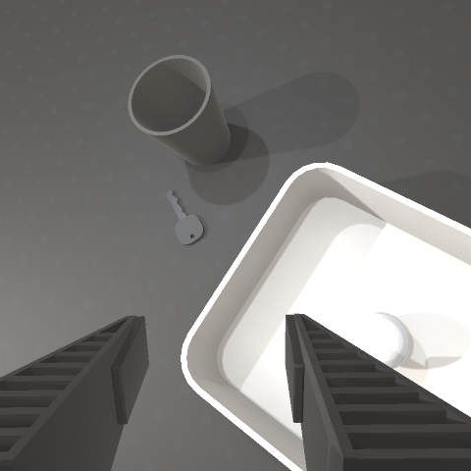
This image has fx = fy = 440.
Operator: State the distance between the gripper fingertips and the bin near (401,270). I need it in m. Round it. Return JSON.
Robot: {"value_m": 0.24}
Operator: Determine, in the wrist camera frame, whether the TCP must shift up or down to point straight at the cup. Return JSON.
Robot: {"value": "up"}
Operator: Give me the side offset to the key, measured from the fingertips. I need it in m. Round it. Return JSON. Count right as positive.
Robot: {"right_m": -0.05}
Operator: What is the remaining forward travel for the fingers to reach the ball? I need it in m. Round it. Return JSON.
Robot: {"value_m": 0.14}
